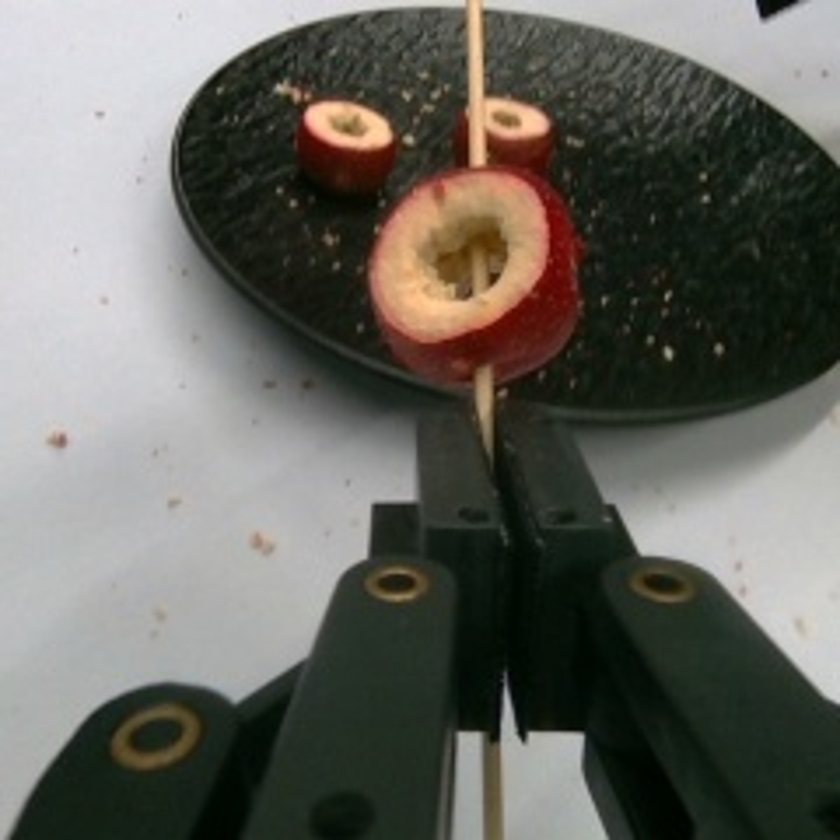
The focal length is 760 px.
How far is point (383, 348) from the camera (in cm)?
17.3
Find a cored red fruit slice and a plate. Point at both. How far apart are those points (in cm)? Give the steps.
Cored red fruit slice: at (484, 208), depth ≈ 8.8 cm
Plate: at (719, 208), depth ≈ 24.3 cm
Gap across the image ≈ 10.1 cm
Depth gap = 24.3 - 8.8 = 15.5 cm
Straight-line distance = sqrt(gap across the image^2 + depth gap^2) = sqrt(10.1^2 + 15.5^2) = 18.5 cm
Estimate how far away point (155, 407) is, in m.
0.18
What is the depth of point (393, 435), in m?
0.18
